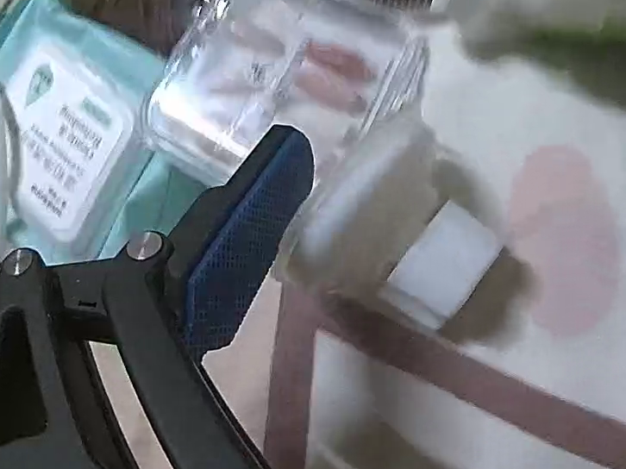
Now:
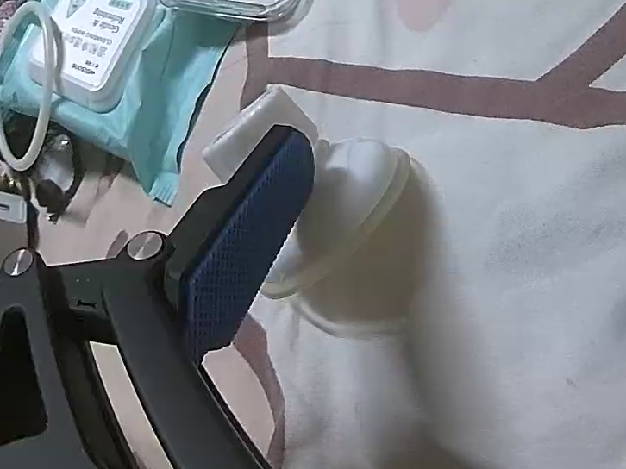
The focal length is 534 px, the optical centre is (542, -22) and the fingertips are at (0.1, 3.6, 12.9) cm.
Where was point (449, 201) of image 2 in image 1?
out of view
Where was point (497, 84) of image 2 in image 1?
out of view
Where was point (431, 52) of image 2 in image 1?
[567, 376]
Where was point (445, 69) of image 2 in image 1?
[587, 403]
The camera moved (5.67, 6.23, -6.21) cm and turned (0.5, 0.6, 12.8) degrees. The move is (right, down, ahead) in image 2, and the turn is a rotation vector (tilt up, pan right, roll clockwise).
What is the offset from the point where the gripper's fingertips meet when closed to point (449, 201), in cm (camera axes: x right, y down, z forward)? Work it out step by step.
Match in image 1: out of view, so can't triangulate
Depth by eye ≈ 12.1 cm
Right of the camera ≈ -2.3 cm
Down from the camera ≈ 5.4 cm
Offset = (right, down, depth) - fingertips = (-2.3, 5.4, 12.1) - (0.1, 3.6, 12.9) = (-2.4, 1.8, -0.8) cm
If I closed now, would that point be between the fingertips? maybe
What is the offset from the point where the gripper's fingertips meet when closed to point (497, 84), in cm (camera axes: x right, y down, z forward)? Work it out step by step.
Match in image 1: out of view, so can't triangulate
Depth by eye ≈ 13.9 cm
Right of the camera = (x - centre x) * depth / focal length = (497 - 542) * 13.9 / 534 = -1.2 cm
Down from the camera = (y - centre y) * depth / focal length = (84 - (-22)) * 13.9 / 534 = 2.8 cm
Offset = (right, down, depth) - fingertips = (-1.2, 2.8, 13.9) - (0.1, 3.6, 12.9) = (-1.3, -0.8, 1.0) cm
If I closed now, would that point be between the fingertips? maybe
